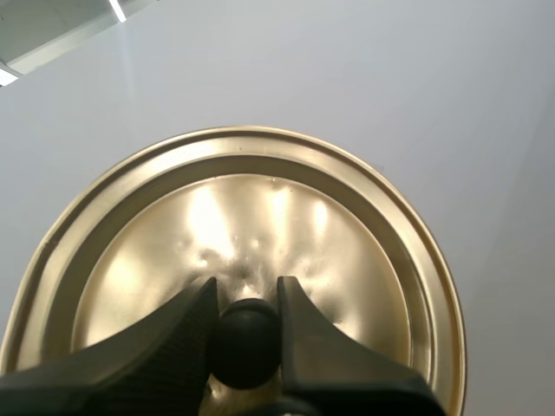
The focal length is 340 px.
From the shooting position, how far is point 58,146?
388 millimetres

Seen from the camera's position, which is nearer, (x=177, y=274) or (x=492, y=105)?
(x=177, y=274)

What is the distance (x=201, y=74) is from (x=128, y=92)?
0.294 ft

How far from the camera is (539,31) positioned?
449 millimetres

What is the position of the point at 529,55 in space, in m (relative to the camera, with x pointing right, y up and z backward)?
(0.325, 0.195, -0.440)

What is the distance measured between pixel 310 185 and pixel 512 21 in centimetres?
48.3

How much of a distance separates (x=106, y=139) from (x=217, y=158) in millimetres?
315

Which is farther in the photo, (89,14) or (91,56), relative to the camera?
(89,14)

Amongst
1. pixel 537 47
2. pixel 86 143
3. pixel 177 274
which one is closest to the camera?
pixel 177 274

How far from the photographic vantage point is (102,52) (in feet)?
1.345

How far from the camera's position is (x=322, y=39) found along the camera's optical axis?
0.430 meters

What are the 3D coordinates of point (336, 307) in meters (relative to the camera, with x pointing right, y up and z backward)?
(0.023, -0.043, -0.139)

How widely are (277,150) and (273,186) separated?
0.052ft

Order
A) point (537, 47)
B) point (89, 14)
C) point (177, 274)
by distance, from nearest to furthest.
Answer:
point (177, 274) → point (537, 47) → point (89, 14)

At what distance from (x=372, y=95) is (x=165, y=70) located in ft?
0.847

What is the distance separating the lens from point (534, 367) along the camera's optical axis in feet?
1.636

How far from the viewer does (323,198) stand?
0.484ft

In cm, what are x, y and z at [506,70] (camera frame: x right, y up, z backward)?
(29.1, 17.3, -43.5)

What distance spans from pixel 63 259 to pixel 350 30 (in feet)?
1.400

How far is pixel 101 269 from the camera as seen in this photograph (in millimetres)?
137

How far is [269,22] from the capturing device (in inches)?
16.89

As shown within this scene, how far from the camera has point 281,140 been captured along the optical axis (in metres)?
0.143

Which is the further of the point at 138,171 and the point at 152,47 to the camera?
the point at 152,47
